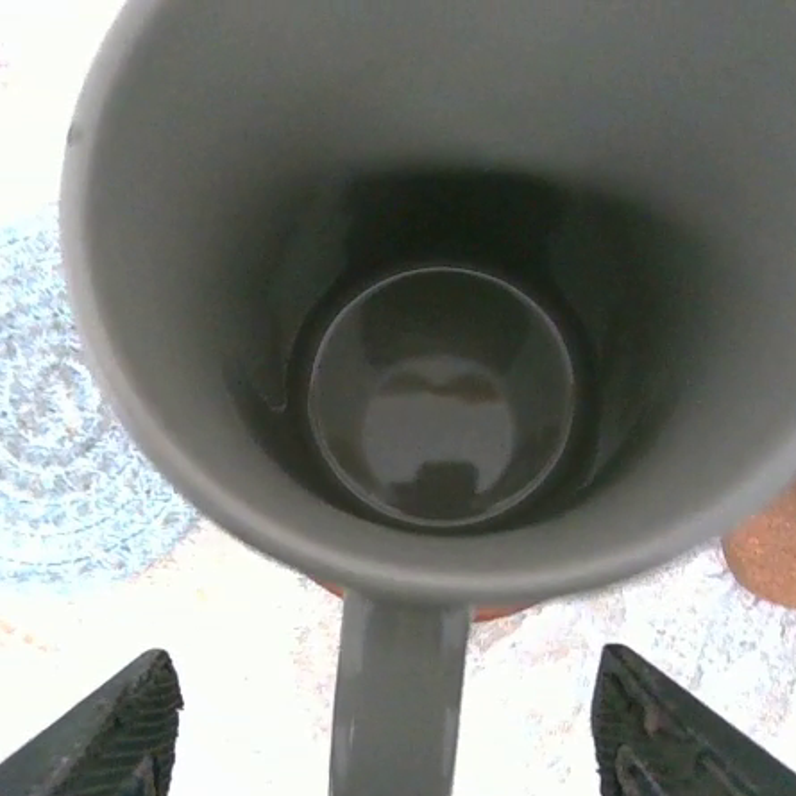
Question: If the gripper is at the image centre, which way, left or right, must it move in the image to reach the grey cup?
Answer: right

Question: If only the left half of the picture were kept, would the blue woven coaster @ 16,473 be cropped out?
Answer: no

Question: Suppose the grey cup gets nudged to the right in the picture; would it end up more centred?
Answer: no

